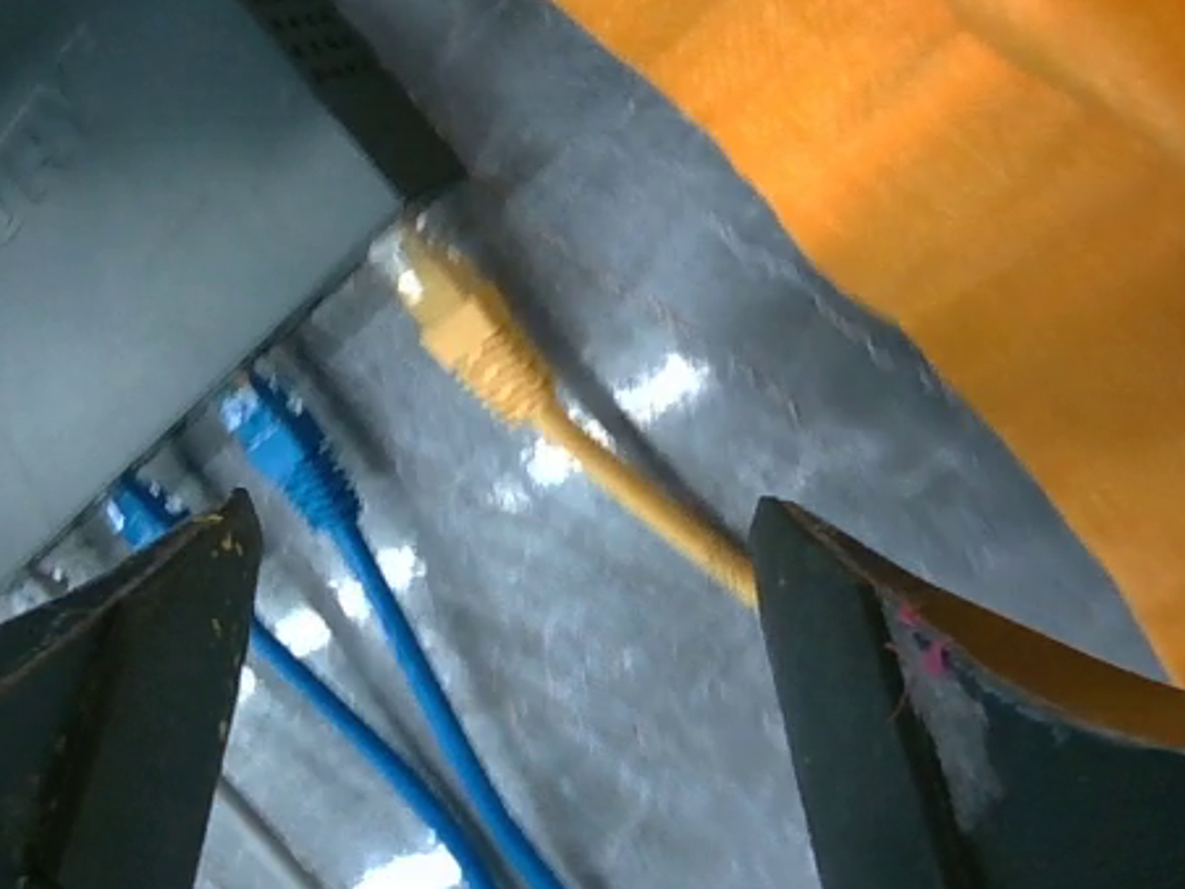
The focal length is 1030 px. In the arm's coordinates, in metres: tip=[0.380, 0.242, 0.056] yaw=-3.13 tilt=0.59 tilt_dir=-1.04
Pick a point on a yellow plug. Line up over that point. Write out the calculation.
Yellow plug: pixel (473, 334)
Going straight down, the gripper lands at: (563, 447)
Offset right in the picture ≈ -0.014 m
Offset up in the picture ≈ 0.021 m
Picture right, in the arm's axes = (cos(yaw), sin(yaw)) = (cos(-3.13), sin(-3.13)) = (-1.000, -0.012)
Picture up, in the arm's axes = (-sin(yaw), cos(yaw)) = (0.012, -1.000)
Move = offset right × picture right + offset up × picture up = -0.014 × (-1.000, -0.012) + 0.021 × (0.012, -1.000) = (0.014, -0.021) m
Goal = tip + move = (0.380, 0.242) + (0.014, -0.021) = (0.394, 0.221) m
Distance to move = √(0.014² + (-0.021)²) = 0.025 m
Lined up to begin with (within 0.02 m)? 0.025 ≥ 0.02, so no
